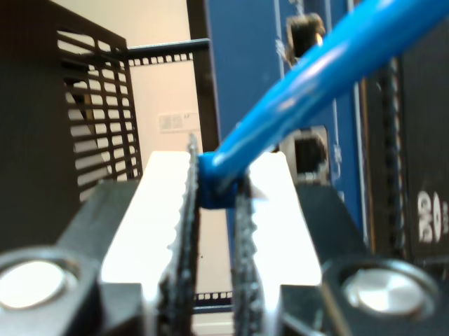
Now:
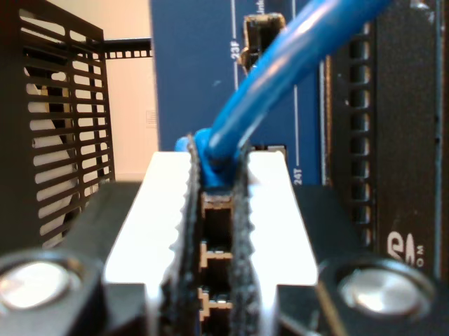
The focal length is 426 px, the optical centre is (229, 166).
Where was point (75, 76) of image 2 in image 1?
[105, 84]
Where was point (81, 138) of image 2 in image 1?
[114, 143]
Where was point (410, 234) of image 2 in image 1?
[435, 192]
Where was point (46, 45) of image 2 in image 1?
[79, 56]
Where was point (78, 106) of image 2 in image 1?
[109, 112]
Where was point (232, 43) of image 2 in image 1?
[277, 40]
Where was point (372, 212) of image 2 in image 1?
[404, 177]
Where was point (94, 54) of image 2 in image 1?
[120, 63]
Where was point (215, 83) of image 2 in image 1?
[263, 79]
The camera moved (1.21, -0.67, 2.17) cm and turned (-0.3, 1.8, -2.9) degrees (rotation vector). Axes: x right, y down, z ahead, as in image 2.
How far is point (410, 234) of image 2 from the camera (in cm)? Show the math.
Same point in image 1: (435, 192)
Lens distortion: small
Corrected for the turn = (435, 192) rotated by (0.3, -1.8, 2.9) degrees = (417, 199)
Disparity in y = 199 - 234 = -35 px
Pixels from centre = 199 - 166 = 33 px
Depth = (focal length · move down - pixels from centre · move ahead) / disparity = (426 · (-0.67) - 33 · 2.17) / (-35) = (-285.42 - 71.61) / (-35) = -357.03 / (-35) = 10.2 cm
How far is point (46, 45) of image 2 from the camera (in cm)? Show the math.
Same point in image 1: (79, 56)
Lens distortion: small
Corrected for the turn = (79, 56) rotated by (0.3, -1.8, 2.9) degrees = (69, 44)
Disparity in x = 69 - 46 = 23 px
Pixels from centre = 69 - 229 = -160 px
Depth = (focal length · move right - pixels from centre · move ahead) / disparity = (426 · 1.21 - (-160) · 2.17) / 23 = (515.46 - (-347.2)) / 23 = 862.66 / 23 = 37.5 cm
